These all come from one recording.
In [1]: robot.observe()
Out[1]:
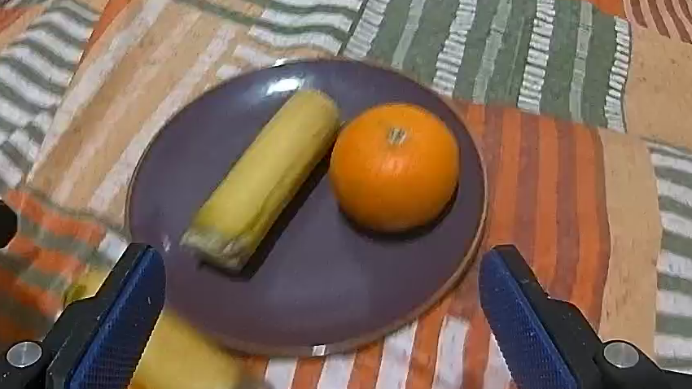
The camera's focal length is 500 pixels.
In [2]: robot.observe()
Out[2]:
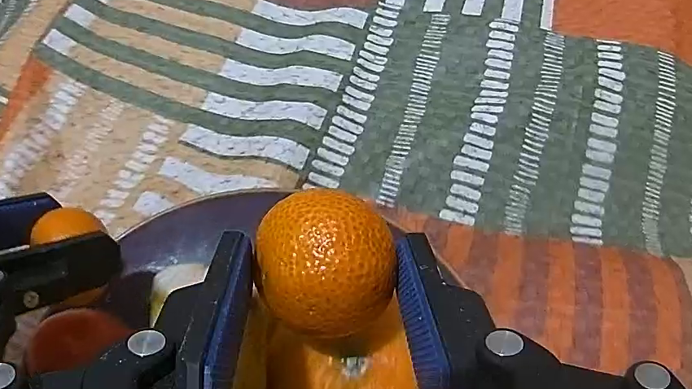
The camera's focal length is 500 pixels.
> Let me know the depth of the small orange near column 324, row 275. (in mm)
104 millimeters
